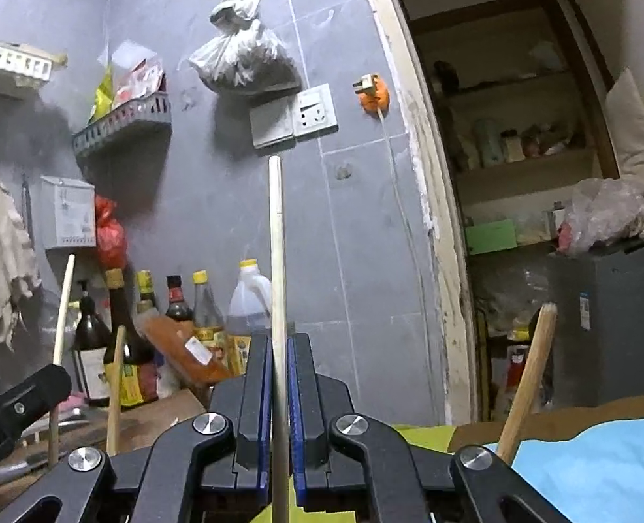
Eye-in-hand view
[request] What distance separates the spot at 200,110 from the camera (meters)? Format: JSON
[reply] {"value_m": 0.797}
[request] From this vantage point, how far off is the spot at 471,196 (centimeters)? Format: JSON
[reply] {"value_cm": 182.5}
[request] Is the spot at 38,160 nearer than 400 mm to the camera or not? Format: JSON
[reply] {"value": false}
